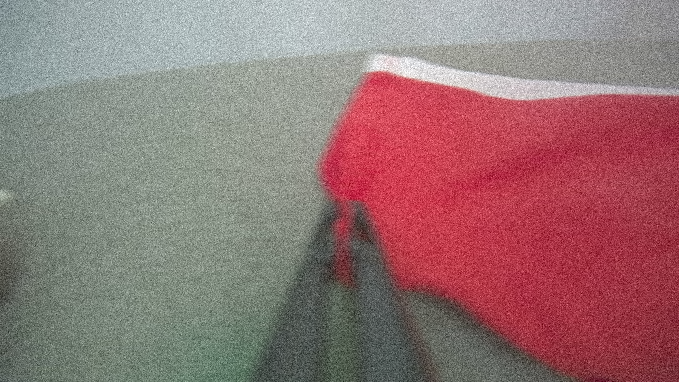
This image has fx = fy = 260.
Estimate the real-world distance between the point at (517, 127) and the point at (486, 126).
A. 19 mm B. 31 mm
A. 19 mm
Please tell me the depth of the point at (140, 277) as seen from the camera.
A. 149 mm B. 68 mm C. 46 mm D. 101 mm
D. 101 mm
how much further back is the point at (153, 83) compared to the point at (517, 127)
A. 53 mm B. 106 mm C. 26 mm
A. 53 mm
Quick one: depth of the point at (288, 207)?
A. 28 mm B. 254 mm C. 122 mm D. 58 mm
C. 122 mm
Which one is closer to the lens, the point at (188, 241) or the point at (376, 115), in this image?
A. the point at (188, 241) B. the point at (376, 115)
A. the point at (188, 241)
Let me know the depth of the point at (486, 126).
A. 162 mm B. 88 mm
A. 162 mm
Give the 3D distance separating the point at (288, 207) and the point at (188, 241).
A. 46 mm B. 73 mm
A. 46 mm
